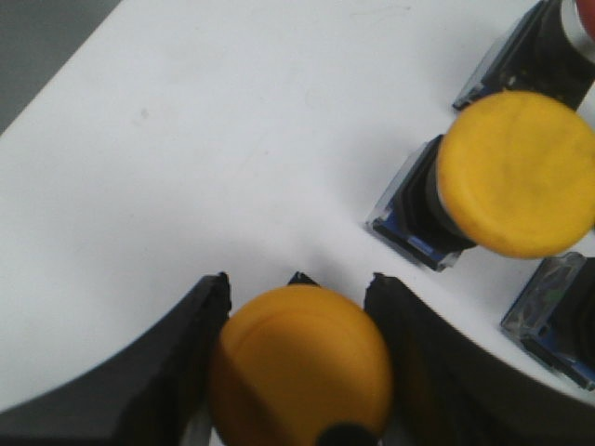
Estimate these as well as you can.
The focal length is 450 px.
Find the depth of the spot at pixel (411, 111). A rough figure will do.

0.18 meters.

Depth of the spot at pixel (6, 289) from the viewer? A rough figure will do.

0.16 meters.

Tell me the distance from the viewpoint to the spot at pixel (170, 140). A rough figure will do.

0.17 meters.

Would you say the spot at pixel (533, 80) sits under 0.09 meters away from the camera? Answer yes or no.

No.

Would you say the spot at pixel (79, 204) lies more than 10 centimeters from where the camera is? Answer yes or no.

Yes.

